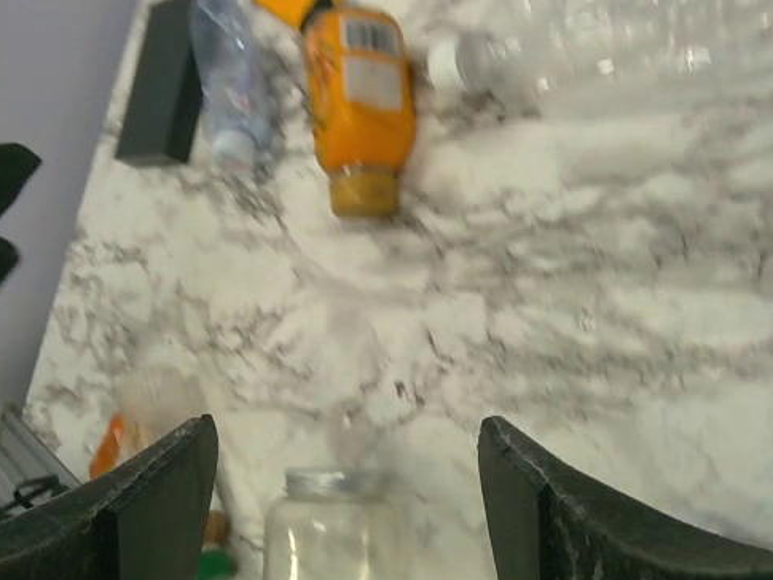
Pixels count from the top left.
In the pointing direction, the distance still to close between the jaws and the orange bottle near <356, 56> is 28 centimeters.
